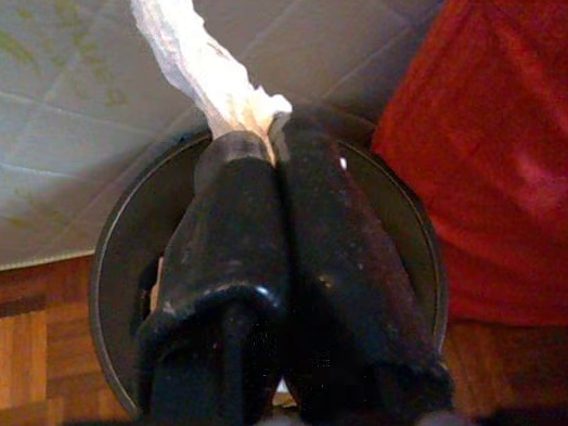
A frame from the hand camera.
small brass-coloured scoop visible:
No
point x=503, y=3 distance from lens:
20.2 centimeters
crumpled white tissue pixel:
x=197, y=54
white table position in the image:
White table not found
